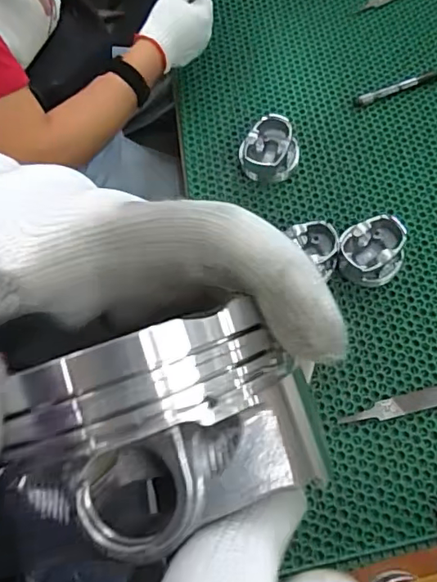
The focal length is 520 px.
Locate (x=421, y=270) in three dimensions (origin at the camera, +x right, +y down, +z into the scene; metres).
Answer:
(0.255, -0.026, 0.620)

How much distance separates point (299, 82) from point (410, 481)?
573mm

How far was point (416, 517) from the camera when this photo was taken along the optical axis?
1.732 ft

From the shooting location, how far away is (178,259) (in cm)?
13.8

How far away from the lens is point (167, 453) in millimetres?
124

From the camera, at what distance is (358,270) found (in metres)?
0.587

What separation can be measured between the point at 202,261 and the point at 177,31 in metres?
0.643

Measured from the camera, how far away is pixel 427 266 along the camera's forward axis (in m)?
0.623

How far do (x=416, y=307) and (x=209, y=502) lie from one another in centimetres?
53.7

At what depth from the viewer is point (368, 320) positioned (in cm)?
60.7

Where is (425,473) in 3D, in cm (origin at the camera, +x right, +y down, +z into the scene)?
(21.7, 18.8, 54.1)

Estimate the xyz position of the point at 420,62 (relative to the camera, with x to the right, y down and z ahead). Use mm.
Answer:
(314, -357, 735)

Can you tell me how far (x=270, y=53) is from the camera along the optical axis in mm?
790

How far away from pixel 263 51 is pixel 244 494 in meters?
0.798

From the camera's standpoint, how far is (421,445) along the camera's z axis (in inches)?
21.69

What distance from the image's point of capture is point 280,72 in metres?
0.783

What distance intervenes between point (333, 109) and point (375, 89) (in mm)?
73
